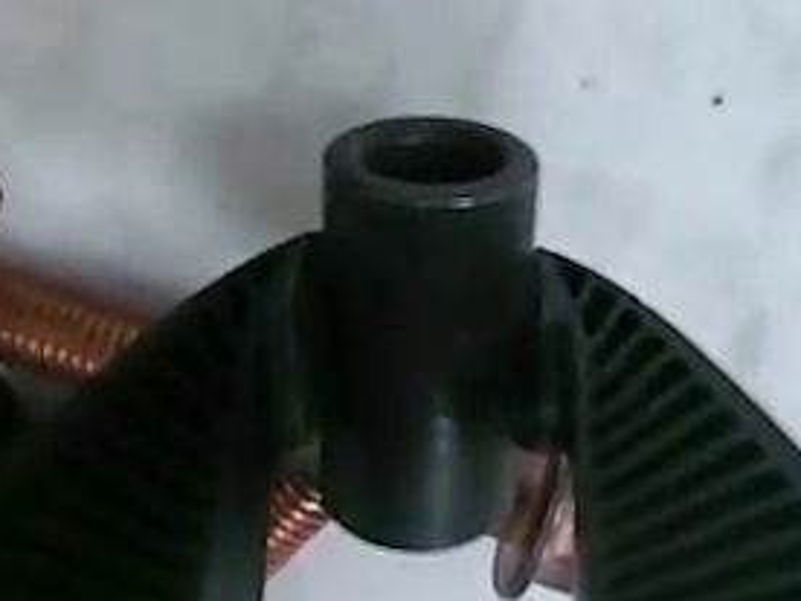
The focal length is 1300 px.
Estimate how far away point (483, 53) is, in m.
0.128
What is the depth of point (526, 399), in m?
0.119
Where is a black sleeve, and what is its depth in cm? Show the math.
Pixel: (428, 329)
Edges: (420, 117), (420, 550)
Size in pixels = 550 - 117 = 433 px
Actual size ~ 4.1 cm
Distance = focal length * actual size / size in pixels = 1300 * 4.1 / 433 = 12.3 cm
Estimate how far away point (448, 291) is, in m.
0.113
